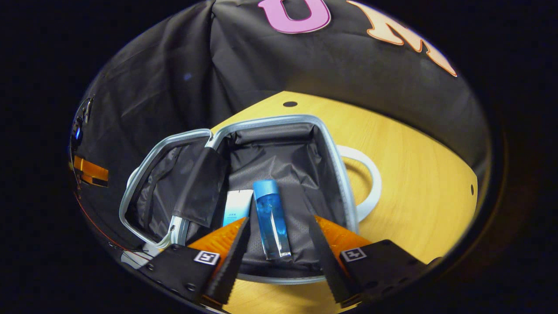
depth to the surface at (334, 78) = 42 cm
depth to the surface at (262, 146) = 32 cm
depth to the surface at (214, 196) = 21 cm
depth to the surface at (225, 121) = 51 cm
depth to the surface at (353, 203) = 14 cm
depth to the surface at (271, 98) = 61 cm
